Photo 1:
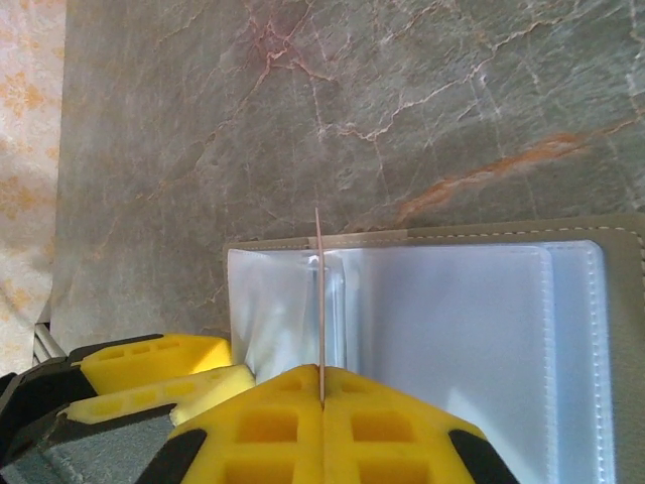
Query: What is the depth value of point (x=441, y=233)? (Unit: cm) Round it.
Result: Close to 11 cm.
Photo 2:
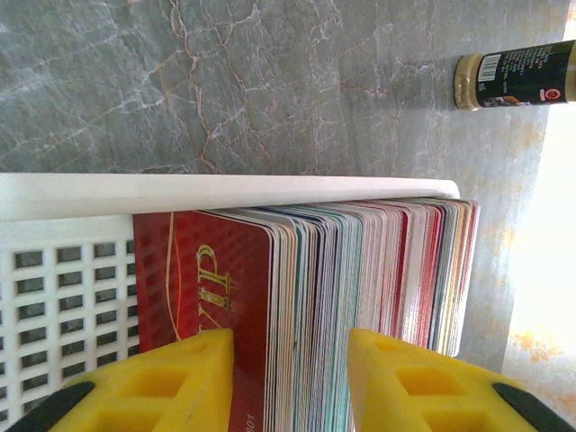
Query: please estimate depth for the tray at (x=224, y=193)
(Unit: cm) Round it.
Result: 9 cm, roughly.
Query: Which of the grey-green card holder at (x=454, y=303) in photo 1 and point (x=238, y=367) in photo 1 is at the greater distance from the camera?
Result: Point (x=238, y=367) in photo 1, I'd say.
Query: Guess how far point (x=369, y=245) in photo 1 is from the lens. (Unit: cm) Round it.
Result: About 13 cm from the camera.
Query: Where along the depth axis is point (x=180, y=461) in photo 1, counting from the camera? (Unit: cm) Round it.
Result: The depth is 6 cm.
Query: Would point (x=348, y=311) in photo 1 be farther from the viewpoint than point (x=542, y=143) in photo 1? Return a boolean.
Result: True
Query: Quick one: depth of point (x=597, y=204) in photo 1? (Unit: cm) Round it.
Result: Estimated at 9 cm.
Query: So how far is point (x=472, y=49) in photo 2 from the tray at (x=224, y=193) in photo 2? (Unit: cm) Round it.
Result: Looks like 26 cm.
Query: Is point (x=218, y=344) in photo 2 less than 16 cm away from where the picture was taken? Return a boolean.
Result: True
